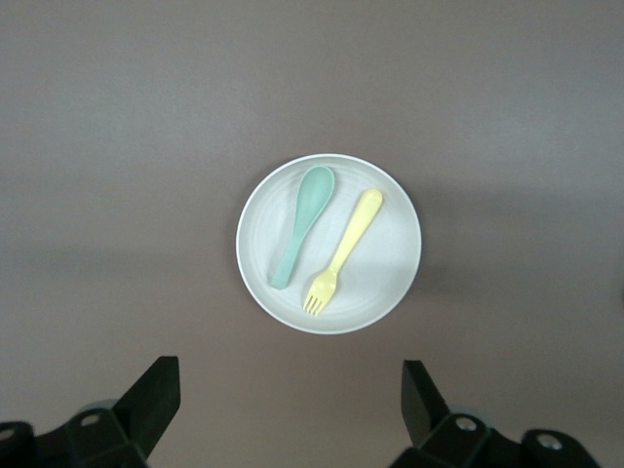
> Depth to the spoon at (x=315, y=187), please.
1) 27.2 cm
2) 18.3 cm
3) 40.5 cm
3) 40.5 cm
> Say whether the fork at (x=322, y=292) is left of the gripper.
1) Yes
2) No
2) No
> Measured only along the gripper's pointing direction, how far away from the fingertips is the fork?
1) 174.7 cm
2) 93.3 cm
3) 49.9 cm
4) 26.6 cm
4) 26.6 cm
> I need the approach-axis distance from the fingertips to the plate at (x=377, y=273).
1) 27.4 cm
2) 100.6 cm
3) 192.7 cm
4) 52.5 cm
1) 27.4 cm
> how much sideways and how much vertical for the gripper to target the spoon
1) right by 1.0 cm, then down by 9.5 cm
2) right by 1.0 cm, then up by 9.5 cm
2) right by 1.0 cm, then up by 9.5 cm
